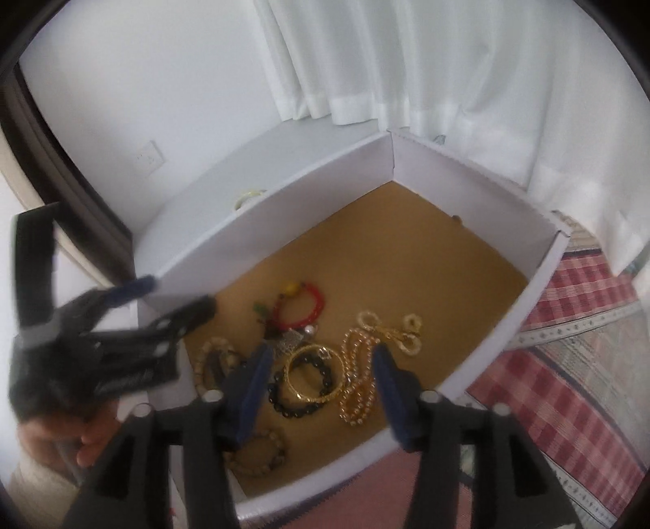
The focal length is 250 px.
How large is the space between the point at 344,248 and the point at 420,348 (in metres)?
0.17

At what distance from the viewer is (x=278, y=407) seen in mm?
248

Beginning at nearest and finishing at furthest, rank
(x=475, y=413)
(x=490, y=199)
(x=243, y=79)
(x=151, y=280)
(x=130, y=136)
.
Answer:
(x=475, y=413) → (x=151, y=280) → (x=490, y=199) → (x=130, y=136) → (x=243, y=79)

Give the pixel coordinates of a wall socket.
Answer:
[150,159]

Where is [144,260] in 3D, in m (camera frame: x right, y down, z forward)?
(-0.445, -0.050, 0.515)

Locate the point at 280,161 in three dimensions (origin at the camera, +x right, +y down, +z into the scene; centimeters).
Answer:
(-10.1, -29.8, 57.0)

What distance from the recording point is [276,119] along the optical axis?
0.74m

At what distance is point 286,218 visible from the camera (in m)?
0.35

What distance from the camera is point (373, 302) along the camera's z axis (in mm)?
295

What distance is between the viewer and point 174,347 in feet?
0.39

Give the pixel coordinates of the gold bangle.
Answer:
(315,377)

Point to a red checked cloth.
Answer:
(569, 346)

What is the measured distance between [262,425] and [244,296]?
0.18m

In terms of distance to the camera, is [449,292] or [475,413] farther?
[449,292]

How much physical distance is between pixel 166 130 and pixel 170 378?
0.75m

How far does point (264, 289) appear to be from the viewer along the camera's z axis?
348 millimetres

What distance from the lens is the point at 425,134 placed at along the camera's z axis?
44.2 centimetres

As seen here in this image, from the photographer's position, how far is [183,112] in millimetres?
529

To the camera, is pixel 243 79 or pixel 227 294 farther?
pixel 243 79

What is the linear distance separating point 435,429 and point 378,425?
18.8cm
